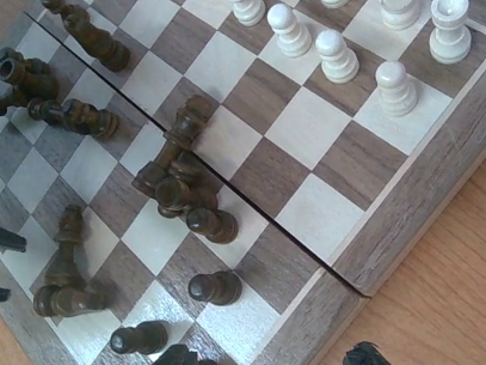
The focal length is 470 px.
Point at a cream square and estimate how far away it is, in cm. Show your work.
Pixel: (313, 116)
Edges: (288, 152), (326, 101)
Size in pixels = √((326 - 288)² + (152 - 101)²) = 64 px
Actual size ≈ 2.9 cm
Depth = focal length · actual size / size in pixels = 470 · 2.9 / 64 = 21.3 cm
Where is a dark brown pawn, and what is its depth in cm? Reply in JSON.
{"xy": [148, 338], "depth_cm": 21.4}
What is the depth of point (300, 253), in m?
0.21
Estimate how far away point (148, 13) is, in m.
0.27
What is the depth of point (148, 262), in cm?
23.5
